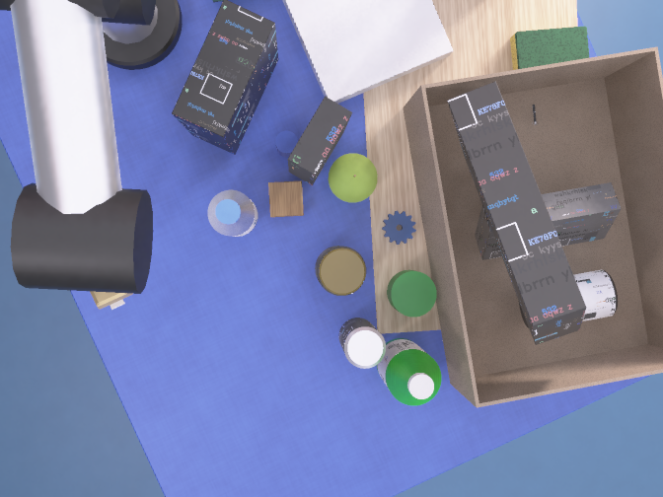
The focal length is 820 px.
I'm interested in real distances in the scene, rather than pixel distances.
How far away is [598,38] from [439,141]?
878 mm

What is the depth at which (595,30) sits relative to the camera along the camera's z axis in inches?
72.58

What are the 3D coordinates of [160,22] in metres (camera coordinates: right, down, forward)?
(-0.231, -0.306, 1.115)

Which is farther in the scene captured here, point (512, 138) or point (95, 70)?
point (512, 138)

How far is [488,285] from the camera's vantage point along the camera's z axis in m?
1.168

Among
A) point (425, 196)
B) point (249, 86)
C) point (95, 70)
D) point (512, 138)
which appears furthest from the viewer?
point (425, 196)

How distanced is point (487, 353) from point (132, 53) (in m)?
0.645

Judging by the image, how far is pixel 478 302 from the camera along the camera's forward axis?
3.832 feet

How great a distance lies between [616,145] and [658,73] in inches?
7.05

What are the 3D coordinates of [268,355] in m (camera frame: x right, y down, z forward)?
(-0.088, 0.151, 1.160)

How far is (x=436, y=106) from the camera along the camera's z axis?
116.3 centimetres

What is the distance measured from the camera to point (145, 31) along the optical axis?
109.0 cm

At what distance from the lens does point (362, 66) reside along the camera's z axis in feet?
3.696

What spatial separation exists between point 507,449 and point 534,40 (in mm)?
1031

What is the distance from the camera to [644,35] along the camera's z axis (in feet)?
6.065

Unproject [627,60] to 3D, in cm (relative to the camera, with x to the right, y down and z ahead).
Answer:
(38.3, -24.2, 104.9)

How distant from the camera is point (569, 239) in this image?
113.6 cm

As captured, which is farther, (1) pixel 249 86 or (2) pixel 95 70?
(1) pixel 249 86

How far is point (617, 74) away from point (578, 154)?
0.122m

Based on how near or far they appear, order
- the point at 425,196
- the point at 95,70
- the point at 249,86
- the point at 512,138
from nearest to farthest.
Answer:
the point at 95,70
the point at 512,138
the point at 249,86
the point at 425,196

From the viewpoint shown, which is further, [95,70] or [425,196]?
[425,196]

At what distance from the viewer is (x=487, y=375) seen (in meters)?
1.162

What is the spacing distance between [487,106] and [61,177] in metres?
0.465
